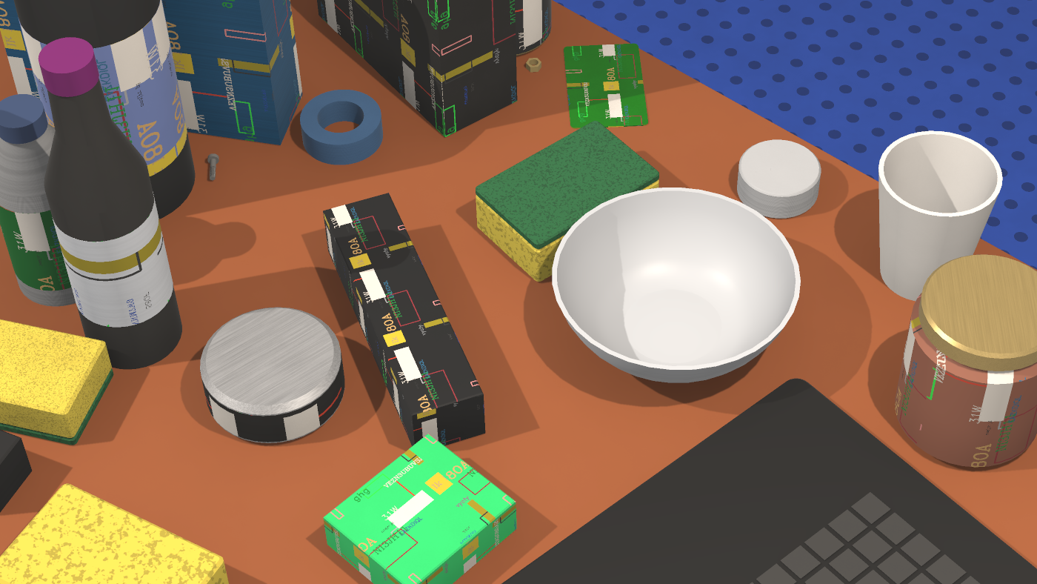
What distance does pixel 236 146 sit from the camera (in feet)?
4.478

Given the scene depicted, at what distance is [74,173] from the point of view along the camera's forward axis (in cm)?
111.8

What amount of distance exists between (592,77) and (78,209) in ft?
1.389

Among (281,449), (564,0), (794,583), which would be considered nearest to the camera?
(794,583)

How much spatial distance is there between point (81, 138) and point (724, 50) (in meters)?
1.402

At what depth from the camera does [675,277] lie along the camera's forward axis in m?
1.268

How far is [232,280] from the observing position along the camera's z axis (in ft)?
4.201

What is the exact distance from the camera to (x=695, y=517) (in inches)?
44.62

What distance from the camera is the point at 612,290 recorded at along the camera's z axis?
125.6cm

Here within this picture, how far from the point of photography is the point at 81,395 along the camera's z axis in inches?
46.63

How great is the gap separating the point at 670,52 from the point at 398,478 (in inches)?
53.17

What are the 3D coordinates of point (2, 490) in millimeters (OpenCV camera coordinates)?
(-300, 115, 1153)

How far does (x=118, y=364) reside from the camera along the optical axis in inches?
48.37

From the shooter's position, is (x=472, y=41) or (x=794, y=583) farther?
(x=472, y=41)

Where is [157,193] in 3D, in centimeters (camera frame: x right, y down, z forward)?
(-23.8, -6.5, 130.3)

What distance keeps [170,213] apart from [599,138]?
0.290m

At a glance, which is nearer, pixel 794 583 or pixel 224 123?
pixel 794 583
